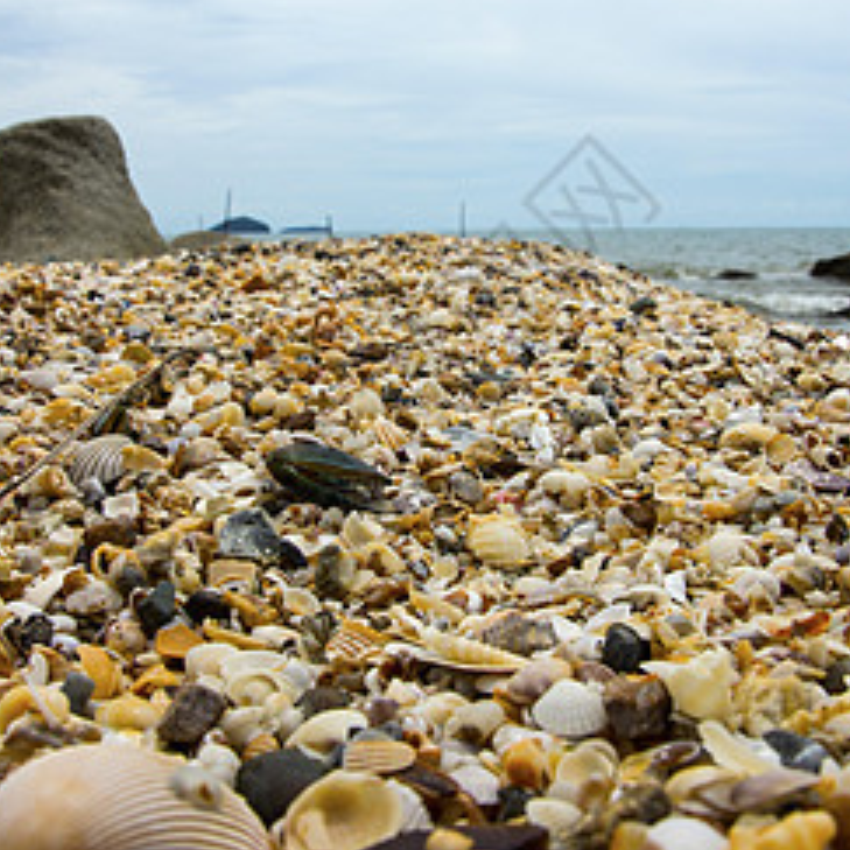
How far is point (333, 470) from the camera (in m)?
0.36
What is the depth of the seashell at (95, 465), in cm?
36.5
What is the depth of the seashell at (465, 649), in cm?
24.6
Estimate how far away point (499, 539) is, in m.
0.33
